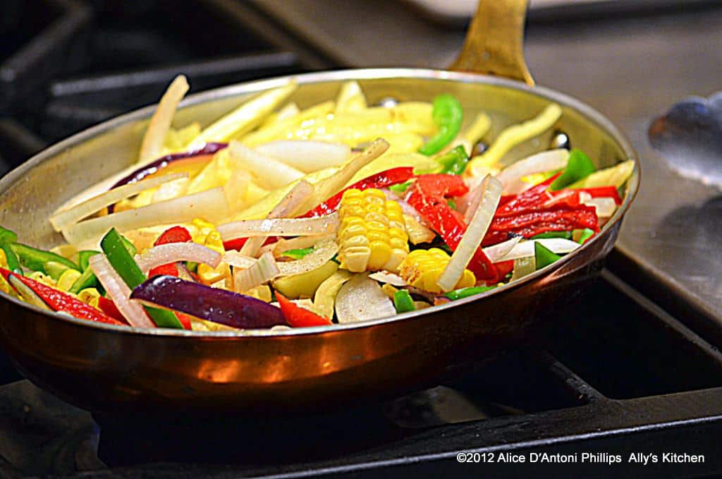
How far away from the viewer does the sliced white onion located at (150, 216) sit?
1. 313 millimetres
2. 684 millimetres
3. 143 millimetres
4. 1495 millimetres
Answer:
2
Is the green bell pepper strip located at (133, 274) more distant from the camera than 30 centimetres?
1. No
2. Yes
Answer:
2
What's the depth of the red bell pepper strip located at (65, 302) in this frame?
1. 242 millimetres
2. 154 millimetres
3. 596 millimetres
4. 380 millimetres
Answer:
3
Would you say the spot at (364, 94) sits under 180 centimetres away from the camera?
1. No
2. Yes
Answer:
2
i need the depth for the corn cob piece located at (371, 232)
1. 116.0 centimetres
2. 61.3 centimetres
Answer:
2
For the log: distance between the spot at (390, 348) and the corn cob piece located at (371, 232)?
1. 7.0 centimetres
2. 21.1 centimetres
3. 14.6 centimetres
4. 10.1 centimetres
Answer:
1
